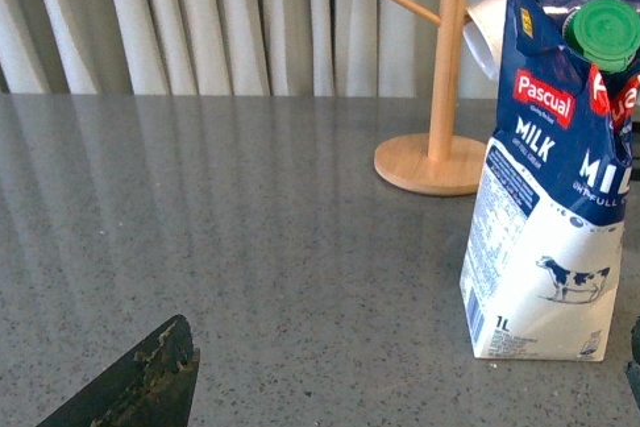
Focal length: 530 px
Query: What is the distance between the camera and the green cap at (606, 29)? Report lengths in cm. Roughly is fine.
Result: 22 centimetres.
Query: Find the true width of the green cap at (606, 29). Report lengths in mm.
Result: 30 millimetres.
